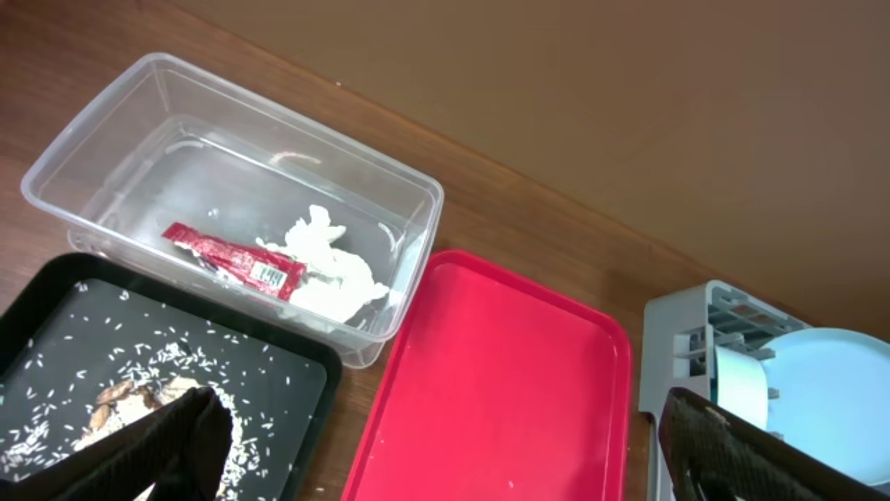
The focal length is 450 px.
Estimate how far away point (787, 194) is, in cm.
57.8
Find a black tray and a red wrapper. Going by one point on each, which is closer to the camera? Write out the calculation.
Black tray: pixel (63, 338), depth ≈ 39.3 cm
Red wrapper: pixel (264, 269), depth ≈ 44.3 cm
Compare the depths: 39.3 < 44.3
Closer: black tray
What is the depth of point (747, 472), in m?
0.07
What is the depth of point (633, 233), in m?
0.69
